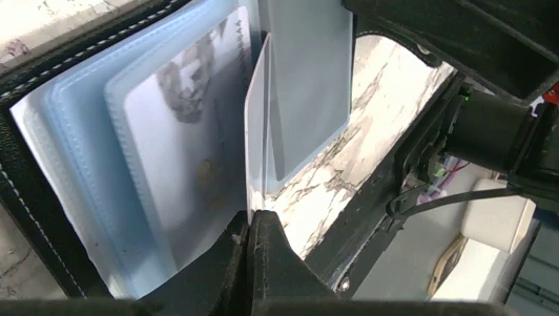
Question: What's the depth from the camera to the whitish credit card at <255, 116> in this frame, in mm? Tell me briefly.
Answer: About 146 mm from the camera.

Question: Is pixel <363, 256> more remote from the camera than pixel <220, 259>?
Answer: yes

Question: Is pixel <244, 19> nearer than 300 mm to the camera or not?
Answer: yes

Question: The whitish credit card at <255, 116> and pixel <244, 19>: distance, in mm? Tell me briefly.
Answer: Roughly 30 mm in a straight line.

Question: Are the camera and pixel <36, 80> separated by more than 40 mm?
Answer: yes

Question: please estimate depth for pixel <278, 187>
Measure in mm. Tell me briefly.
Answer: 191 mm from the camera.

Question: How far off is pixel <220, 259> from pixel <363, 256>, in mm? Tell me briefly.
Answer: Roughly 284 mm in a straight line.

